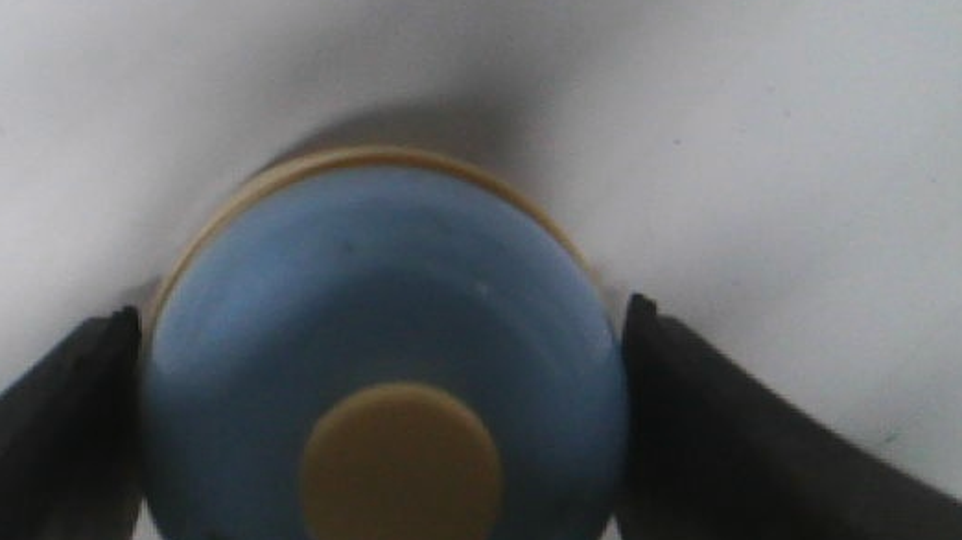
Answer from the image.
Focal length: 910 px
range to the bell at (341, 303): 88 mm.
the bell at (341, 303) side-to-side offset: Left by 3 mm.
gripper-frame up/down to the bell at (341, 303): Up by 29 mm.
